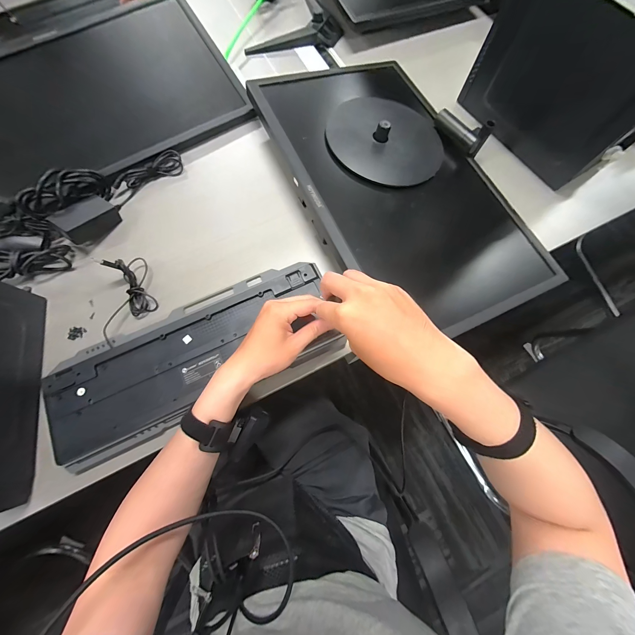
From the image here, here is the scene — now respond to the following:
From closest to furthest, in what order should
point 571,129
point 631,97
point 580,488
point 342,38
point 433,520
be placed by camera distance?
point 580,488
point 631,97
point 571,129
point 342,38
point 433,520

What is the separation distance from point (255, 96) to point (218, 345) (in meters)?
0.448

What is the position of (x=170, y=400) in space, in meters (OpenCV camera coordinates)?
(-0.206, 0.115, 0.376)

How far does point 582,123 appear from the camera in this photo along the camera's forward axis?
42.0 cm

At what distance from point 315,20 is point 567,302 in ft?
4.691

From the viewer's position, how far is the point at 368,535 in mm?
440

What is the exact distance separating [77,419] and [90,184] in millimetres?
399

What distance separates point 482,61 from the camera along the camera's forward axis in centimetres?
49.2

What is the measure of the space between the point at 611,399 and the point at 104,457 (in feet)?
3.537

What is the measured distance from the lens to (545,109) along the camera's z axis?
45.1 cm

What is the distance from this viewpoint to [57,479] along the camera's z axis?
35.9 cm

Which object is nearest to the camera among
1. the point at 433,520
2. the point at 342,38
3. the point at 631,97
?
the point at 631,97

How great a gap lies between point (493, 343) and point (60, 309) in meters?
1.551

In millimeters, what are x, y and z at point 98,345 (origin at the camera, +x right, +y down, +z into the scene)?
(-336, 43, 414)

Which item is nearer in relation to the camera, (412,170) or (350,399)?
(412,170)

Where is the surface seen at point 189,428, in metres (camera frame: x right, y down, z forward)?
(-0.147, 0.127, 0.309)

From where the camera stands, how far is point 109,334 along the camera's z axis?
415mm

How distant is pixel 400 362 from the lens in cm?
22.4

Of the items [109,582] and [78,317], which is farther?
[78,317]

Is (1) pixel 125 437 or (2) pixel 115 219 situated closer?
(1) pixel 125 437

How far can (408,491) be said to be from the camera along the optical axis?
1047mm

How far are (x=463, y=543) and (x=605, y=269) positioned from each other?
1.372 m

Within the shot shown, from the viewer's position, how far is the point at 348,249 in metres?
0.401
